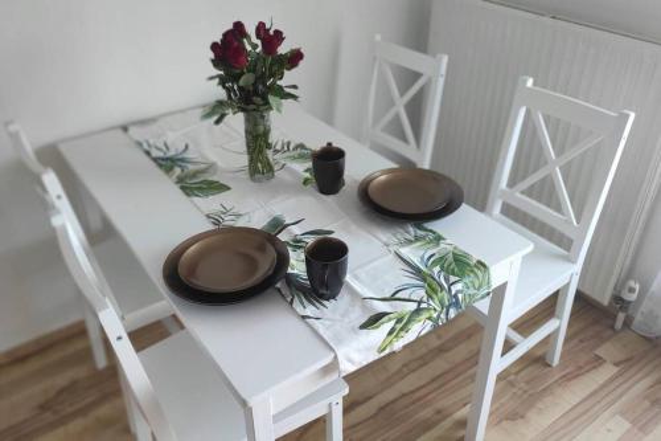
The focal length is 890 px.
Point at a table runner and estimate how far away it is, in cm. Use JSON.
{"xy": [377, 244], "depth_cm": 197.2}
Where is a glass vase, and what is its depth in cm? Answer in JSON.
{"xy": [258, 145], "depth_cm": 215.5}
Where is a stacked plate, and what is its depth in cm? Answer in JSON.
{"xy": [226, 265], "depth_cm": 188.5}
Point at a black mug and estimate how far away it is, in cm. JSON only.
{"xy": [327, 266], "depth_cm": 175.5}
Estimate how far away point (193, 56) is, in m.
2.61
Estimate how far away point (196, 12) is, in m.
2.54
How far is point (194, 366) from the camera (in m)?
2.05
